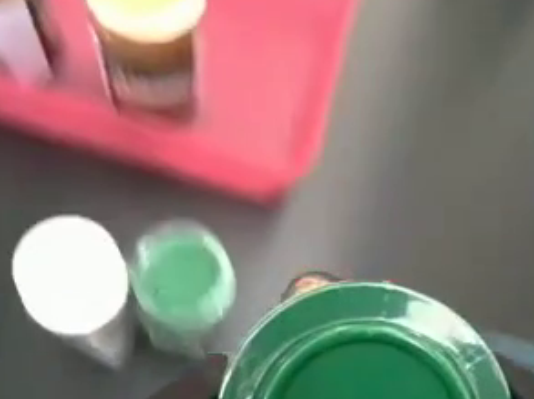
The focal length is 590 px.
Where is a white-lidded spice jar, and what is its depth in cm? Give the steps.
Position in the image: (70, 274)
Edge pixels: (17, 244), (127, 309)
Size in pixels = √((127 − 17)² + (309 − 244)²) = 128 px
Real size ≈ 5.5 cm
Distance = focal length × real size ÷ size in pixels = 590 × 5.5 ÷ 128 = 25.4 cm
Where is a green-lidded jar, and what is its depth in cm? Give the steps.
Position in the image: (179, 268)
Edge pixels: (133, 288), (234, 288)
Size in pixels = 234 − 133 = 101 px
Real size ≈ 4.4 cm
Distance = focal length × real size ÷ size in pixels = 590 × 4.4 ÷ 101 = 25.7 cm
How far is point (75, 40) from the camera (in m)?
0.394
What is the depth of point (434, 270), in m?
0.405
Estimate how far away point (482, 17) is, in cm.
46.5
